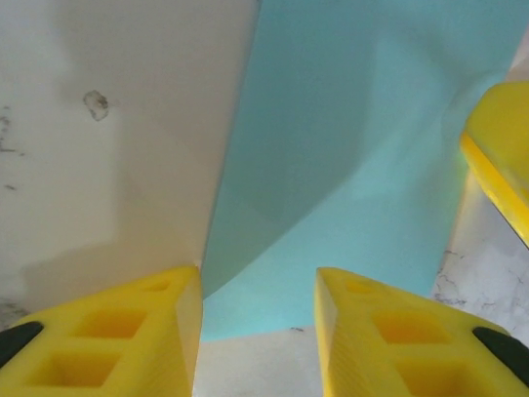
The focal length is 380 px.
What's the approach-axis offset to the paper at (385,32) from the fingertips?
0.033 metres.

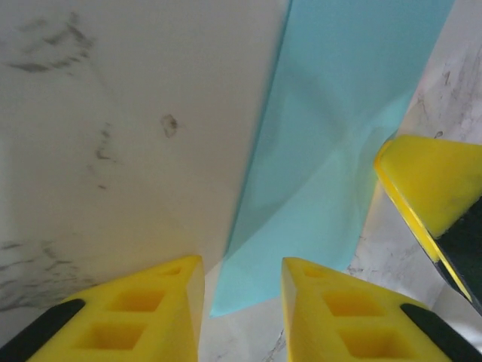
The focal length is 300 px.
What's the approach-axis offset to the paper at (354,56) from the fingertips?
0.046 metres.

